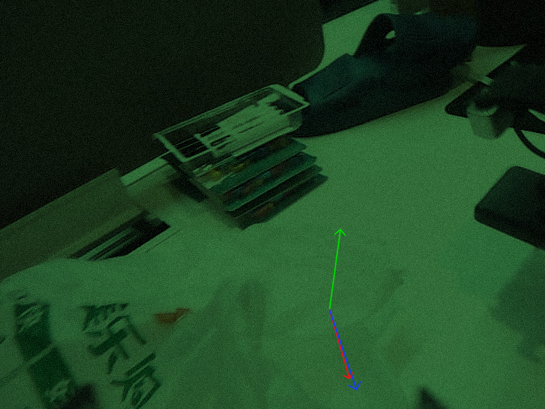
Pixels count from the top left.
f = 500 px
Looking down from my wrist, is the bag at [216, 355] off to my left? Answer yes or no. Yes
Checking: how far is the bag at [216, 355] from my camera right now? The depth is 22.6 cm.
